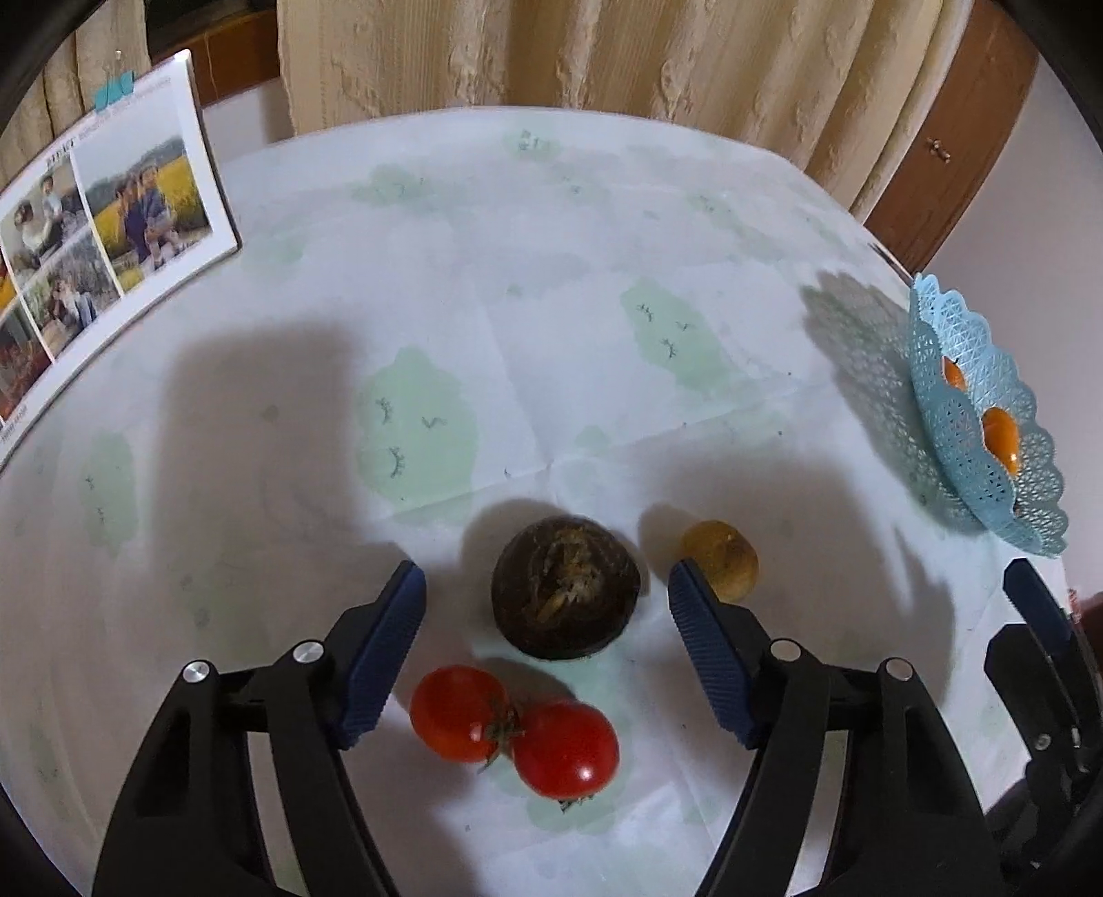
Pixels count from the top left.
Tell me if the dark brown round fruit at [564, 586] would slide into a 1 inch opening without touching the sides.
no
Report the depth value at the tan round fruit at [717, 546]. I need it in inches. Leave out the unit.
4.6
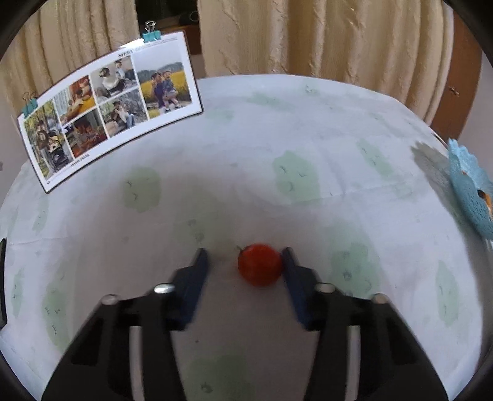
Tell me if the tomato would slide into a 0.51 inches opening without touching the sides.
no
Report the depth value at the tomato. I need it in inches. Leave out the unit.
4.1
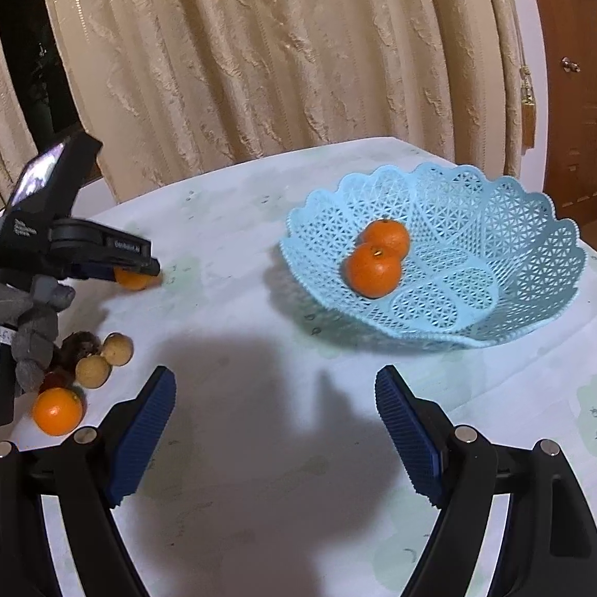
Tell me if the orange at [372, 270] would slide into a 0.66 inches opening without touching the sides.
no
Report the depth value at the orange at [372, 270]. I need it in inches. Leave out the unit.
8.0
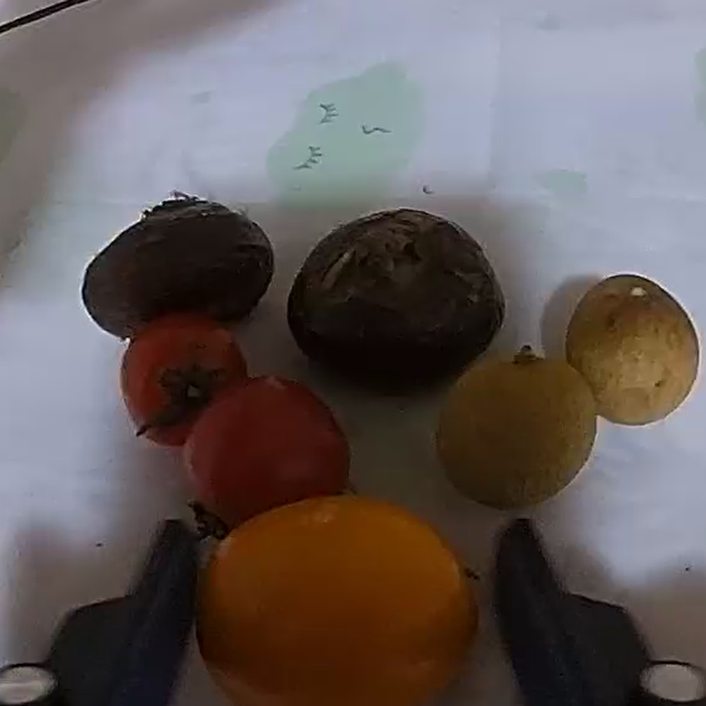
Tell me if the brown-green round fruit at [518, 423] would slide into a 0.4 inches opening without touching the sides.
no
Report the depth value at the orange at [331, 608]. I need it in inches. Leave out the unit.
3.9
